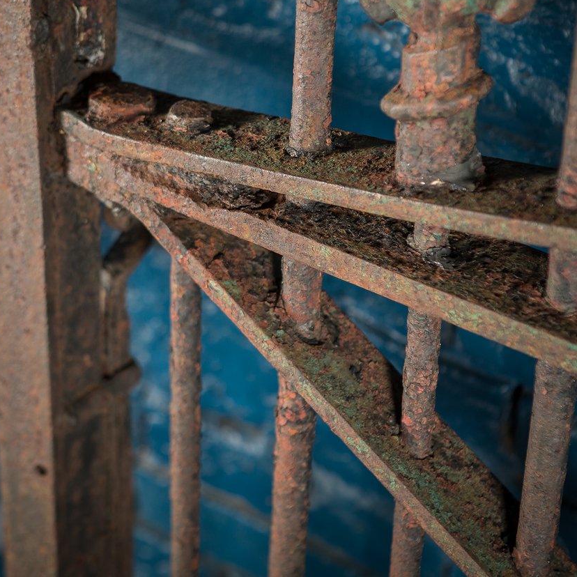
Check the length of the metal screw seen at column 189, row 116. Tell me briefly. I'd say 2.0 cm.
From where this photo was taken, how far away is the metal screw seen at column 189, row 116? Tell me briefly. Roughly 60.4 cm from the viewpoint.
